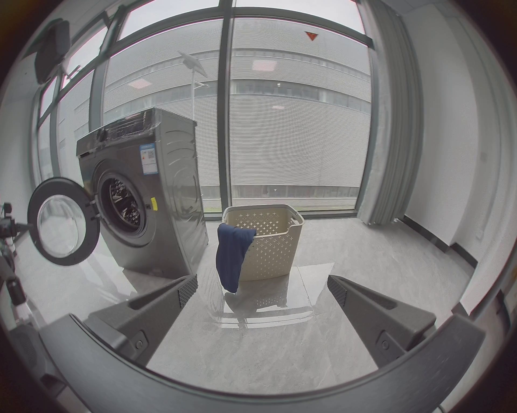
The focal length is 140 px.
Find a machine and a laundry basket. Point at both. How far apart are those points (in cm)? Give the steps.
Machine: pixel (140, 194), depth ≈ 46.8 cm
Laundry basket: pixel (270, 256), depth ≈ 64.5 cm
Gap across the image ≈ 61.1 cm
Depth gap = 64.5 - 46.8 = 17.7 cm
Distance = √(gap across the image² + depth gap²) = √(61.1² + 17.7²) = 63.6 cm
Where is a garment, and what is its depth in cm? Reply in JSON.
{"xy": [236, 241], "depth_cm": 53.2}
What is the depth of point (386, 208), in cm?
110.0
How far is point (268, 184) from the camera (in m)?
1.297
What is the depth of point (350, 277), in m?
0.690
